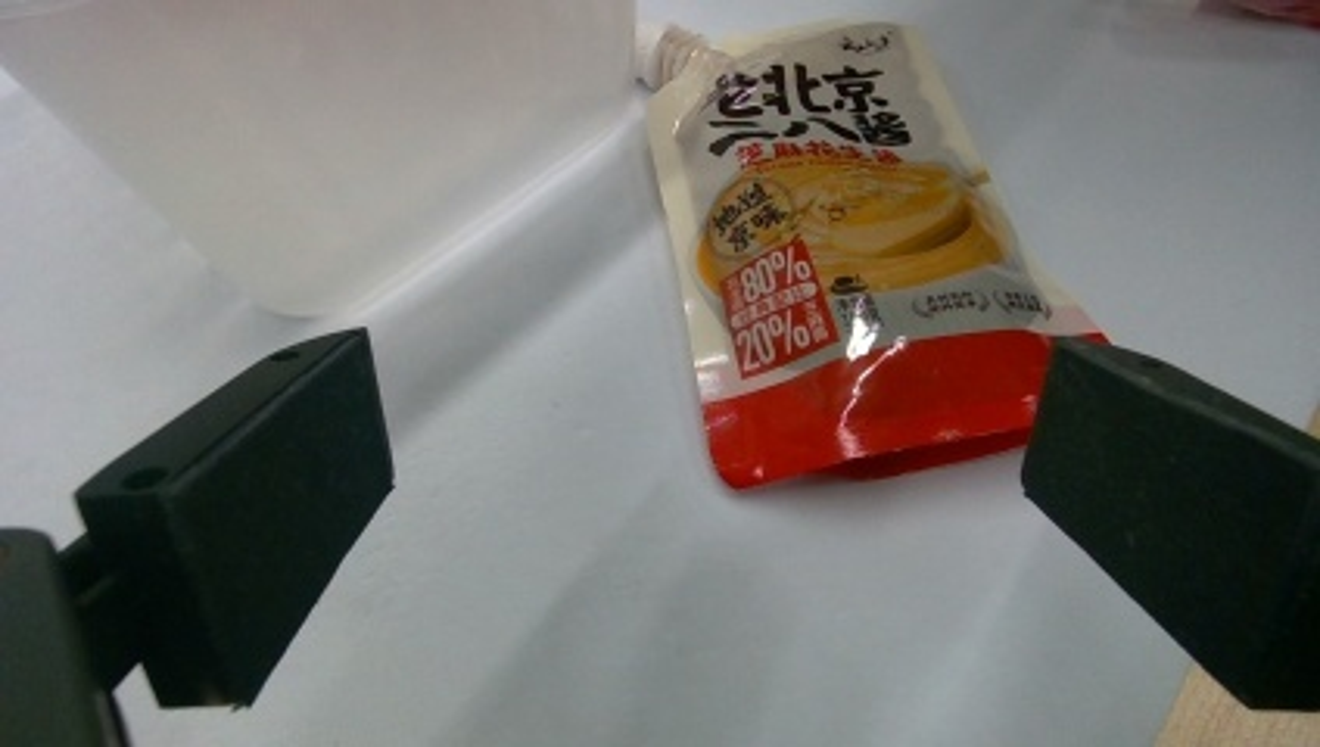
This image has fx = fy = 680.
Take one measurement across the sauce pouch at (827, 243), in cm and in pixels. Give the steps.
Actual size ~ 8.6 cm
Edge pixels: (677, 272), (1002, 210)
Apparent size = sqrt((1002 - 677)**2 + (272 - 210)**2) = 331 px
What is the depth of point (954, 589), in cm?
13.4
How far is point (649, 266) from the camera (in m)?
0.185
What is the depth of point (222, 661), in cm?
6.2
